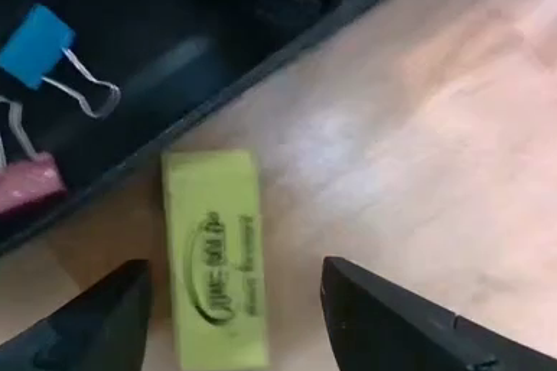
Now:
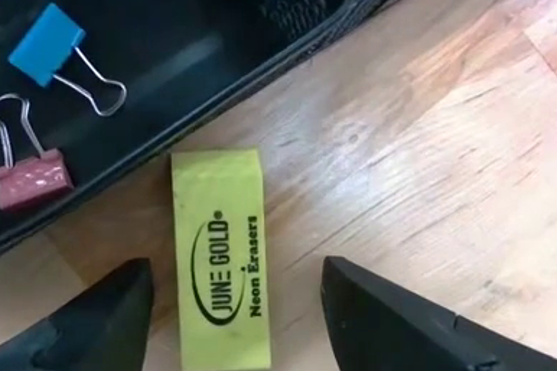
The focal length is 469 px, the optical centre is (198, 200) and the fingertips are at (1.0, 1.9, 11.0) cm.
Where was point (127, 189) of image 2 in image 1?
[122, 192]
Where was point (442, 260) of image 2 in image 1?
[436, 254]
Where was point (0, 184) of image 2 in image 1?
out of view
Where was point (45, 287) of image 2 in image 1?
[37, 290]
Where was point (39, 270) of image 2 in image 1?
[36, 273]
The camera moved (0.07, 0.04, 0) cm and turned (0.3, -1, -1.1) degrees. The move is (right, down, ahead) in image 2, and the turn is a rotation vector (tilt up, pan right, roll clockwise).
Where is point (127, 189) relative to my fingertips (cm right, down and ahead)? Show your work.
In image 1: (122, 192)
Lens distortion: small
Without the rotation = (122, 192) rotated by (-0.3, 1, 1.1) degrees = (131, 193)
Disparity in x = 131 - 127 = 4 px, too small to triangulate
Estimated depth ~ 9.6 cm
Right of the camera = (x - centre x) * depth / focal length = (127 - 198) * 9.6 / 469 = -1.5 cm
Down from the camera = (y - centre y) * depth / focal length = (189 - 200) * 9.6 / 469 = -0.2 cm
Offset = (right, down, depth) - fingertips = (-1.5, -0.2, 9.6) - (1.0, 1.9, 11.0) = (-2.5, -2.1, -1.4) cm
Between the fingers? no
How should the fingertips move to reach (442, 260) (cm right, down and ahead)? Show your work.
In image 1: (436, 254)
Lens distortion: small
Without the rotation = (436, 254) rotated by (-0.3, 1, 1.1) degrees = (445, 262)
Disparity in x = 445 - 442 = 3 px, too small to triangulate
Estimated depth ~ 9.6 cm
Right of the camera = (x - centre x) * depth / focal length = (442 - 198) * 9.6 / 469 = 5.0 cm
Down from the camera = (y - centre y) * depth / focal length = (260 - 200) * 9.6 / 469 = 1.2 cm
Offset = (right, down, depth) - fingertips = (5.0, 1.2, 9.6) - (1.0, 1.9, 11.0) = (4.0, -0.7, -1.4) cm
Between the fingers? maybe
